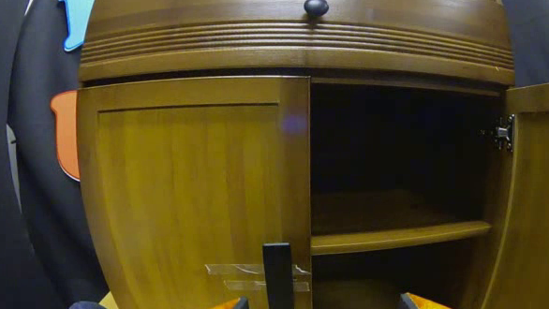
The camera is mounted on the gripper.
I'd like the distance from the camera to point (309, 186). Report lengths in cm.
31.7
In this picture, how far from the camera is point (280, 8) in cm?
29.4
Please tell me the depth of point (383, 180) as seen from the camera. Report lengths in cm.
64.9
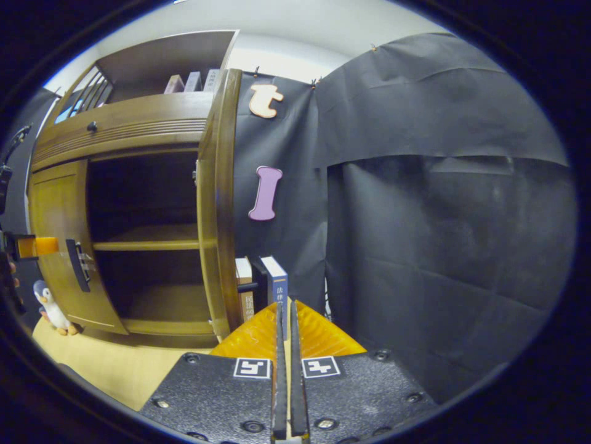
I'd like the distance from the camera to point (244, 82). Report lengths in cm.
100.2
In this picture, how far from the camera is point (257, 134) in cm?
105.3
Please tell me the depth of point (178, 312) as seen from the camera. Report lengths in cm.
47.0
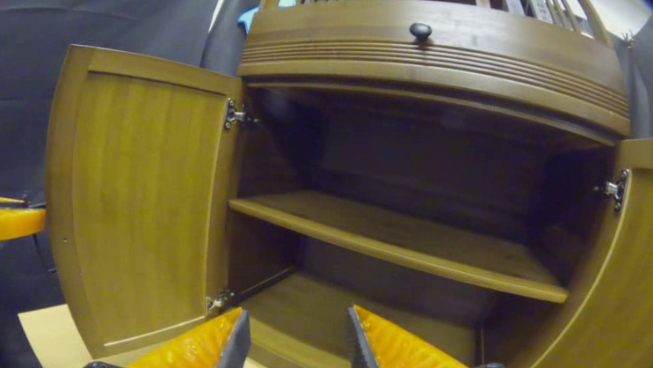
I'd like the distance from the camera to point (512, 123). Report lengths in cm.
32.9
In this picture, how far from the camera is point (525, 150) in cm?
52.5
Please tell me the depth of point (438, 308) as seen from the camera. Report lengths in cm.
63.0
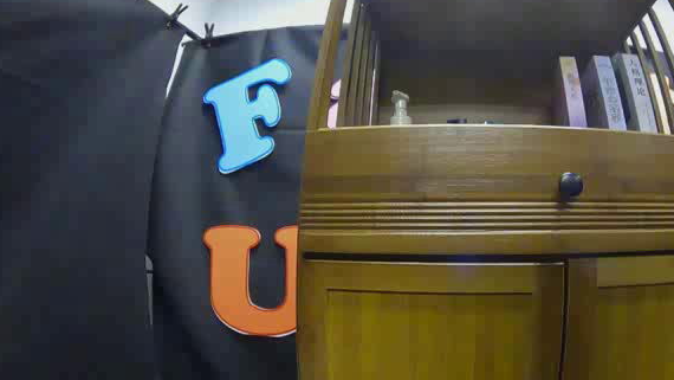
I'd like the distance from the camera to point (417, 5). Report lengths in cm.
66.1
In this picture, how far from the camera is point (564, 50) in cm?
68.0
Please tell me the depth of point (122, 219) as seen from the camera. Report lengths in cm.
81.5
